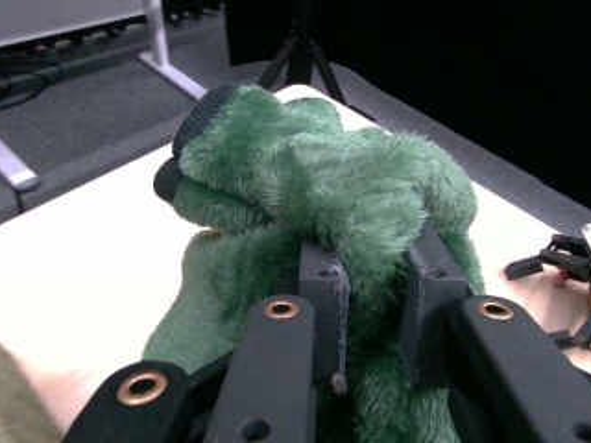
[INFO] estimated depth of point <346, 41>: 6 feet
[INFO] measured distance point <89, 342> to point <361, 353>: 1 foot
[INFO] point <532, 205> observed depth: 5 feet
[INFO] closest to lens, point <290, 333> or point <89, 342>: point <290, 333>
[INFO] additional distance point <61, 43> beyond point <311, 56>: 1 foot
